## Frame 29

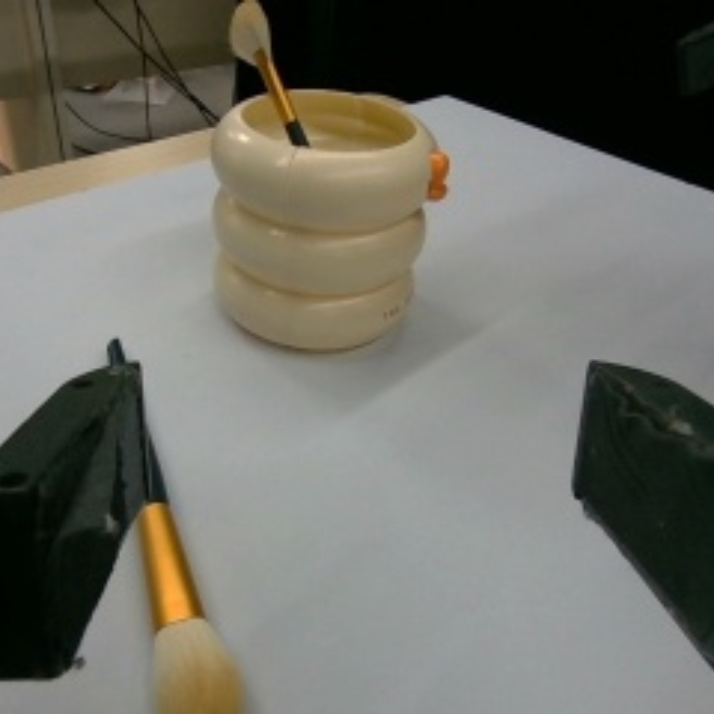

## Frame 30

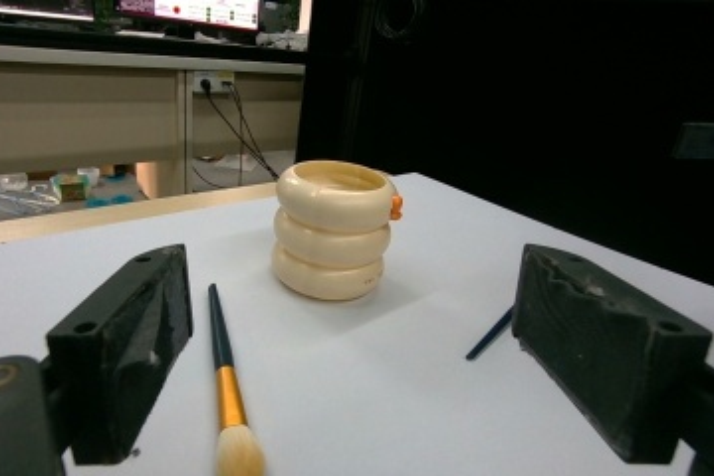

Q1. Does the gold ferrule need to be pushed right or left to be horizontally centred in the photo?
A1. right

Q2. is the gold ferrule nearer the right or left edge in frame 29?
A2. left

